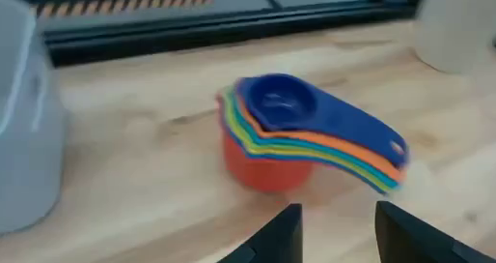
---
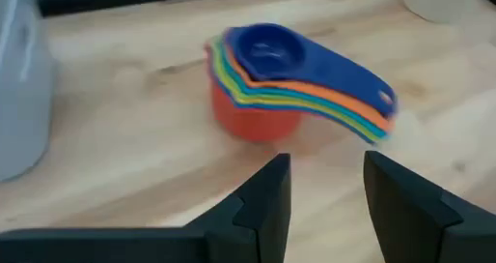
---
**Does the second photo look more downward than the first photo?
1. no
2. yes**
2

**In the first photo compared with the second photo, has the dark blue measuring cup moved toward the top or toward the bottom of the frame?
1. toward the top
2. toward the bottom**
2

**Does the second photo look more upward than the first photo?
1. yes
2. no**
2

